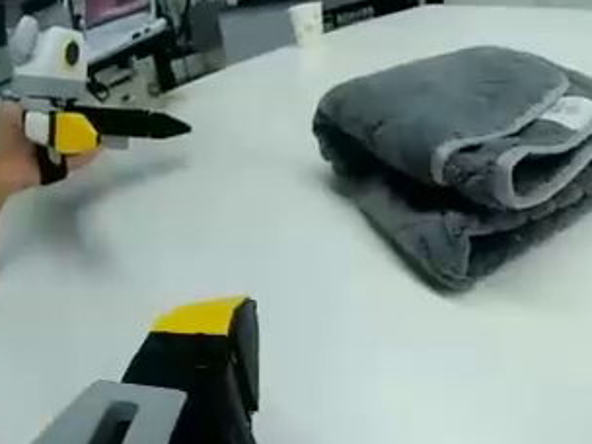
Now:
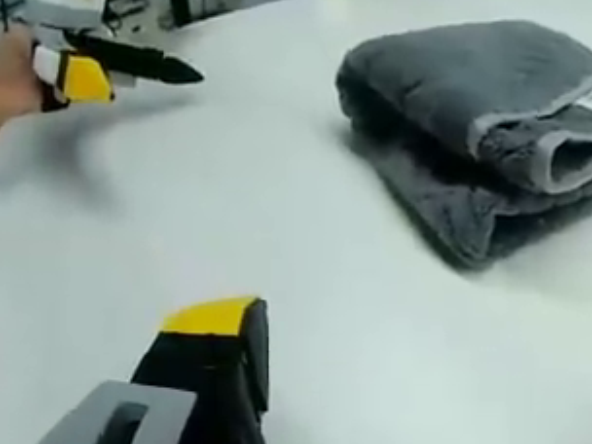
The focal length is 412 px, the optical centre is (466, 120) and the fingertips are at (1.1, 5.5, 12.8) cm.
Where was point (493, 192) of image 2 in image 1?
[464, 215]
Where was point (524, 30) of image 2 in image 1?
[487, 54]
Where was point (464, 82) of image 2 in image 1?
[425, 114]
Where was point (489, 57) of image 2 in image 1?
[451, 86]
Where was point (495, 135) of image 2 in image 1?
[457, 159]
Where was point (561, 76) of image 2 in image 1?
[523, 94]
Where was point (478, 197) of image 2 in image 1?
[449, 221]
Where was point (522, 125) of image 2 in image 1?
[485, 147]
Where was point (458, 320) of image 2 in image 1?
[444, 341]
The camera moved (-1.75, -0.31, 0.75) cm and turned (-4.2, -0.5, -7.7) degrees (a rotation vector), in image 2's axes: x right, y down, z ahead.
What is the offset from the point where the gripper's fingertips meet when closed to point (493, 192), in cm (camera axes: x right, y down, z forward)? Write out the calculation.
Match in image 1: (464, 215)
Lens distortion: small
Corrected for the turn = (464, 215) rotated by (4.2, 0.5, 7.7) degrees = (457, 183)
Shift in x = 457 - 493 = -36 px
Pixels from centre = 457 - 466 = -9 px
Depth = (focal length * move right - pixels from centre * move ahead) / shift = (412 * (-1.75) - (-9) * 0.75) / (-36) = (-721 - (-6.75)) / (-36) = -714.25 / (-36) = 19.8 cm
Right of the camera = (x - centre x) * depth / focal length = (493 - 466) * 19.8 / 412 = 1.3 cm
Down from the camera = (y - centre y) * depth / focal length = (192 - 120) * 19.8 / 412 = 3.5 cm
Offset = (right, down, depth) - fingertips = (1.3, 3.5, 19.8) - (1.1, 5.5, 12.8) = (0.2, -2.0, 7.0) cm
Between the fingers? no
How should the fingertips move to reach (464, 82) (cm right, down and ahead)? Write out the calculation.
Match in image 1: (425, 114)
Lens distortion: small
Corrected for the turn = (425, 114) rotated by (4.2, 0.5, 7.7) degrees = (432, 79)
Shift in x = 432 - 464 = -32 px
Pixels from centre = 432 - 466 = -34 px
Depth = (focal length * move right - pixels from centre * move ahead) / shift = (412 * (-1.75) - (-34) * 0.75) / (-32) = (-721 - (-25.5)) / (-32) = -695.5 / (-32) = 21.7 cm
Right of the camera = (x - centre x) * depth / focal length = (464 - 466) * 21.7 / 412 = -0.1 cm
Down from the camera = (y - centre y) * depth / focal length = (82 - 120) * 21.7 / 412 = -2.0 cm
Offset = (right, down, depth) - fingertips = (-0.1, -2.0, 21.7) - (1.1, 5.5, 12.8) = (-1.2, -7.5, 8.9) cm
Between the fingers? no
